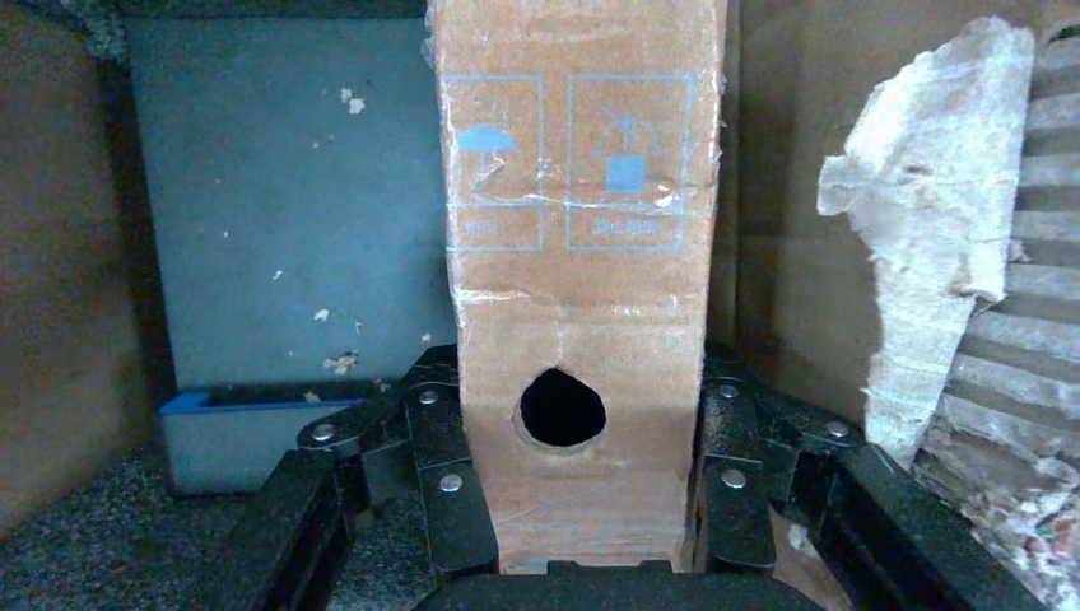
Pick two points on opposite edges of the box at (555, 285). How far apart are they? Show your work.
True size ≈ 5.0 cm
Edge pixels: (451, 285), (706, 285)
Size in pixels = 706 - 451 = 255 px
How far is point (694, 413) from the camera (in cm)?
11.5
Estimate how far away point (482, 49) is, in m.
0.098
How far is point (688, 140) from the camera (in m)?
0.101
